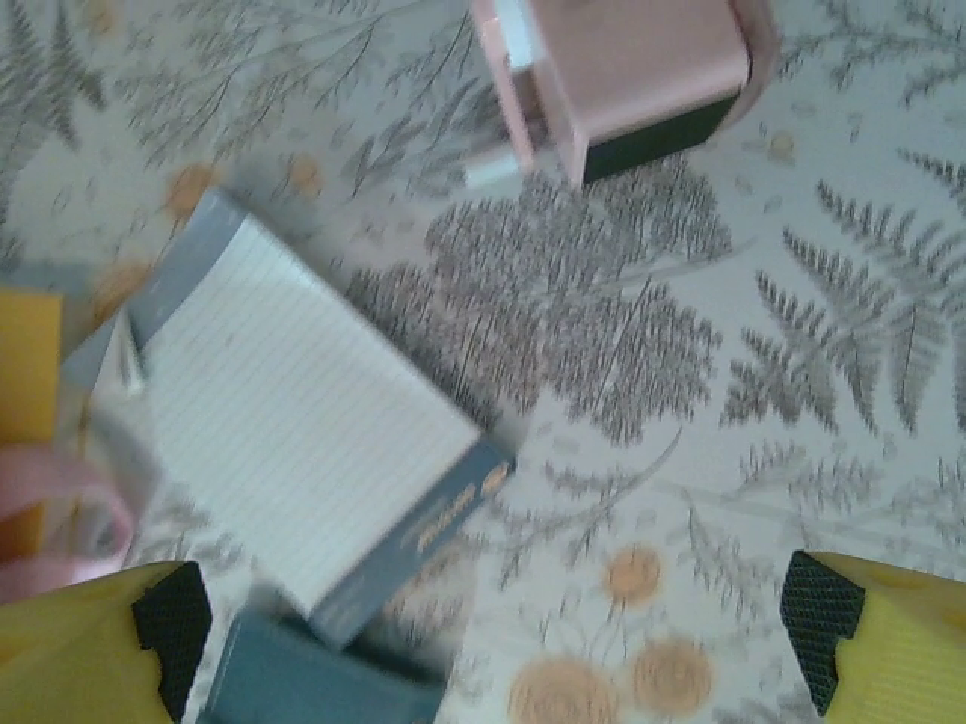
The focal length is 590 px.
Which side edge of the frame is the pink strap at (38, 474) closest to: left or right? Left
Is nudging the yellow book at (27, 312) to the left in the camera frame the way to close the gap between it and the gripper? No
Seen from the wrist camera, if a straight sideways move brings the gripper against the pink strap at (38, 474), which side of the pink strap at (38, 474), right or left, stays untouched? Left
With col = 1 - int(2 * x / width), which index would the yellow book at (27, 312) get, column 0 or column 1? Column 1
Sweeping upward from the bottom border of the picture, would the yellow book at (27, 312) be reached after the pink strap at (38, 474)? Yes
